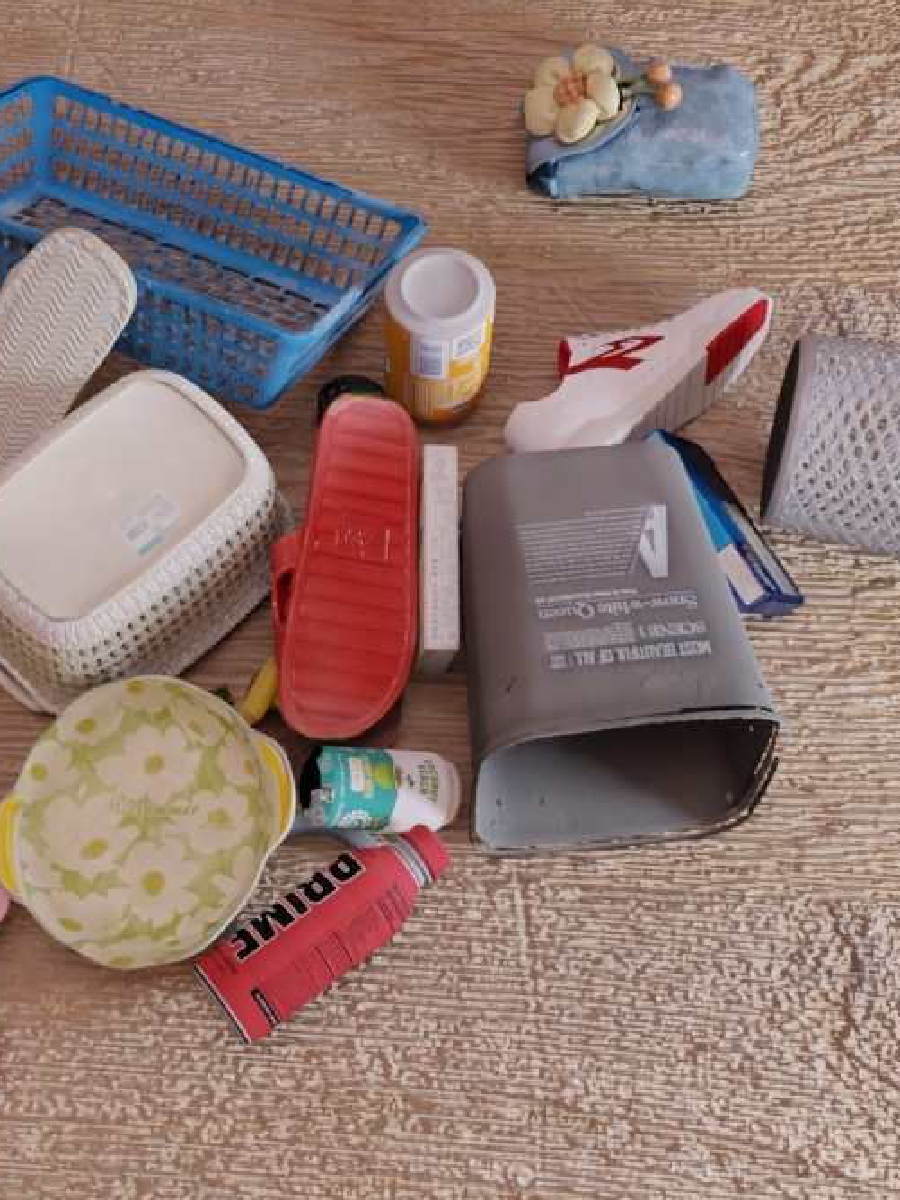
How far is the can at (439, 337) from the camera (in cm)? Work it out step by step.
Edges: (438, 247), (438, 426)
Real size parallel to the image plane: about 13.3 cm
Size in the image = 426 - 247 = 179 px
Focal length: about 1650 px
Distance = focal length * real size / size in the image = 1650 * 13.3 / 179 = 122.6 cm
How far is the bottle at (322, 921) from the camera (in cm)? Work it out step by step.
Edges: (220, 1005), (439, 837)
Real size parallel to the image plane: about 17.7 cm
Size in the image = sqrt((439 - 220)^2 + (1005 - 837)^2) = 276 px
Distance = focal length * real size / size in the image = 1650 * 17.7 / 276 = 105.8 cm
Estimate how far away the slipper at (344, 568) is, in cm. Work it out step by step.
Edges: (344, 393), (344, 741)
Real size parallel to the image plane: about 24.4 cm
Size in the image = 741 - 393 = 348 px
Distance = focal length * real size / size in the image = 1650 * 24.4 / 348 = 115.7 cm
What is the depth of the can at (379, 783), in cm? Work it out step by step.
Edges: (300, 786), (460, 794)
Real size parallel to the image plane: about 10.9 cm
Size in the image = sqrt((460 - 300)^2 + (794 - 786)^2) = 160 px
Distance = focal length * real size / size in the image = 1650 * 10.9 / 160 = 112.4 cm
